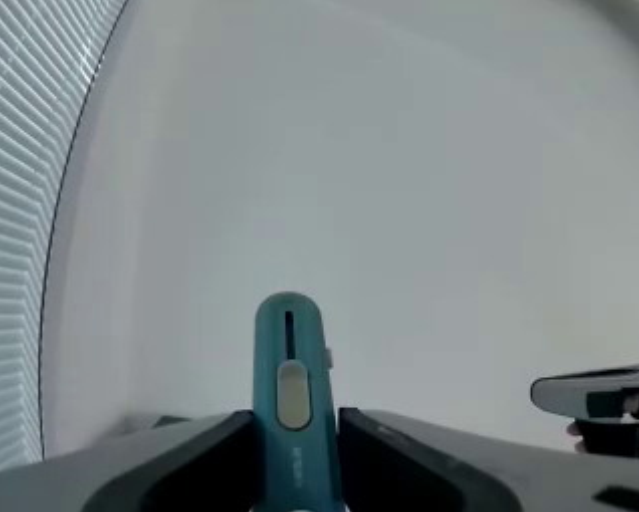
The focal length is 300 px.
* **depth order pixel x=59, y=318 vs the knife seen at x=290, y=432 - farther:** Pixel x=59, y=318.
* **pixel x=531, y=302 z-depth:** 762mm.
* **pixel x=567, y=191 depth estimate:** 854mm.
* **camera range to pixel x=537, y=197:** 829mm.
* **range to pixel x=67, y=314:** 418mm.
* **distance between pixel x=567, y=191 and the knife seen at x=290, y=432:** 1154mm.
* **distance camera to pixel x=553, y=284:** 782mm.
* **pixel x=408, y=79 depth:** 848mm.
